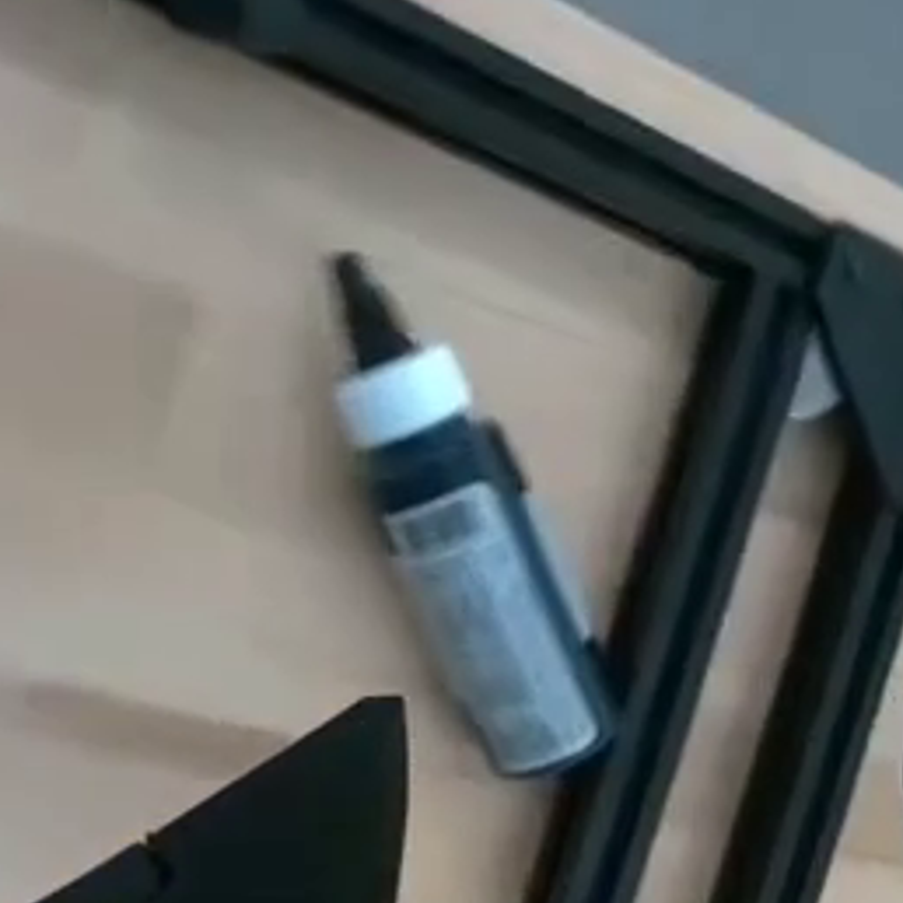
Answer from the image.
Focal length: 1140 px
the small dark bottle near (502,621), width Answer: 3.2 centimetres.
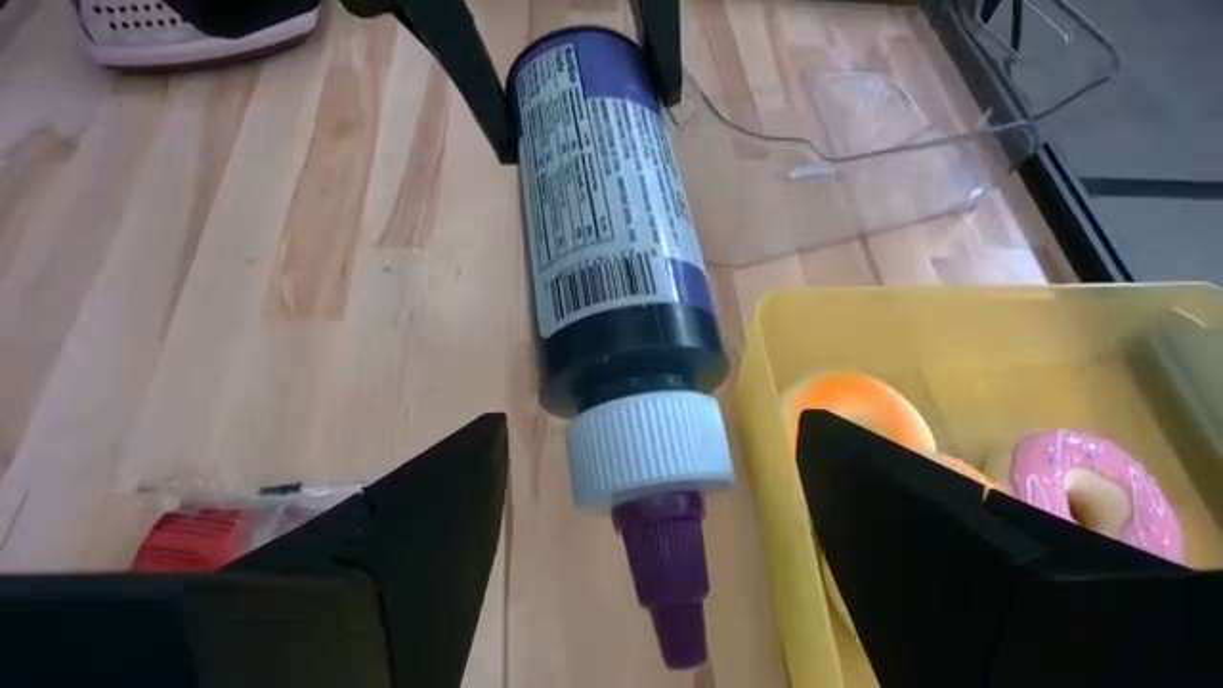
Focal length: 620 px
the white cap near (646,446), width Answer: 1.5 centimetres.
